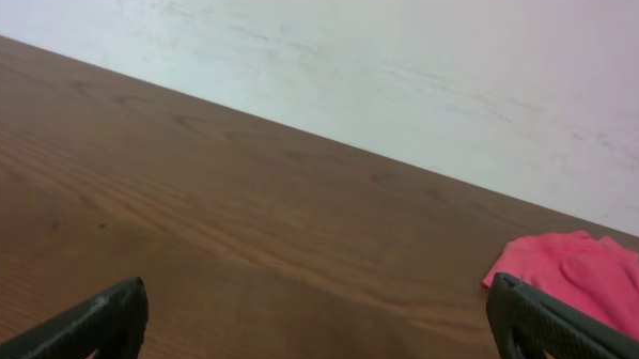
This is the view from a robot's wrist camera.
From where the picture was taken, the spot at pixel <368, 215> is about 44.3 centimetres away.
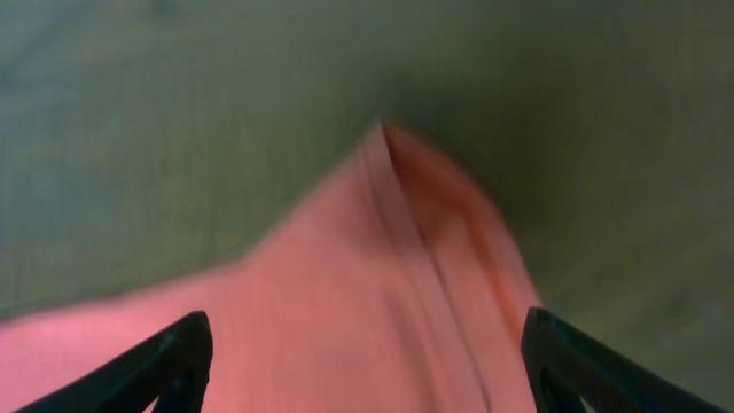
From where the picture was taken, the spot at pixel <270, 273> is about 19.7 centimetres away.
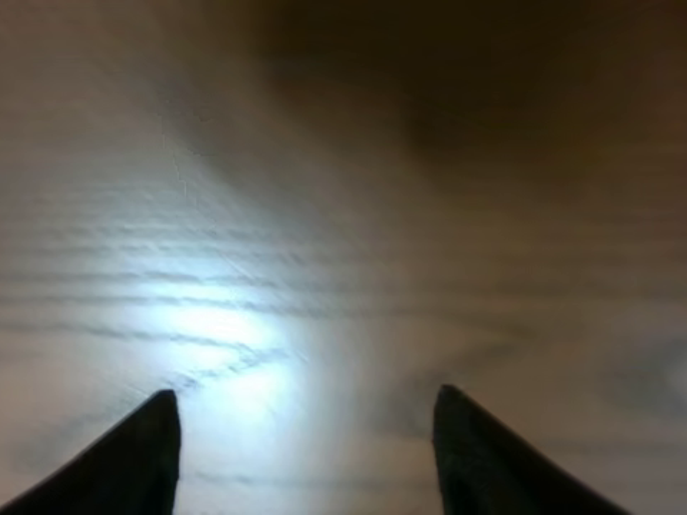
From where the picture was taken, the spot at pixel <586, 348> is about 17.9 centimetres away.
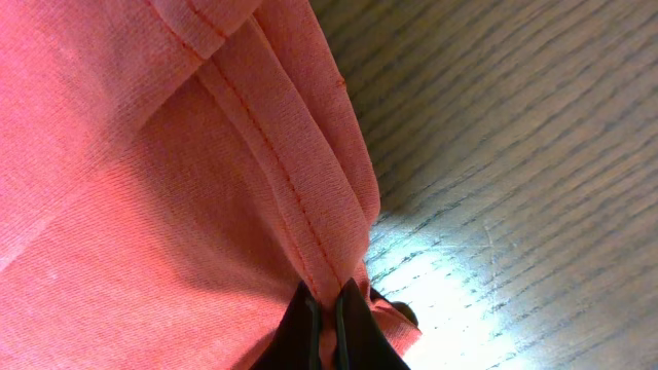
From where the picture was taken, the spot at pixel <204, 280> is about 9.4 centimetres away.
